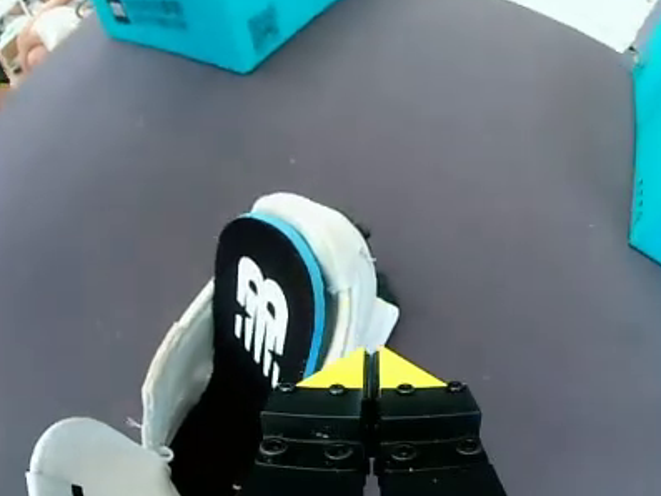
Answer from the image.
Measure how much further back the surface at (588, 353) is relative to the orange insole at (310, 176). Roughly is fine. no orange insole visible
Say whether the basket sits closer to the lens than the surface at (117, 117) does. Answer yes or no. not in this picture
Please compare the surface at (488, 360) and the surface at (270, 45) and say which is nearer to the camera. the surface at (488, 360)
